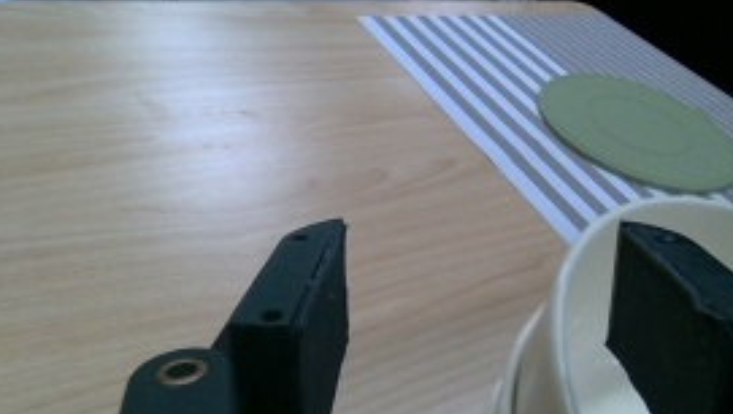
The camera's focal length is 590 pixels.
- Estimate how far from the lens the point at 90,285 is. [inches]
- 10.1 in
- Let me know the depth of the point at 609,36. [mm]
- 584 mm
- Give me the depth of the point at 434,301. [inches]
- 10.8 in
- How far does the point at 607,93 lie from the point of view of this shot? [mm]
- 471 mm
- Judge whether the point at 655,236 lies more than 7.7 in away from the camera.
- no
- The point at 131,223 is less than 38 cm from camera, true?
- yes
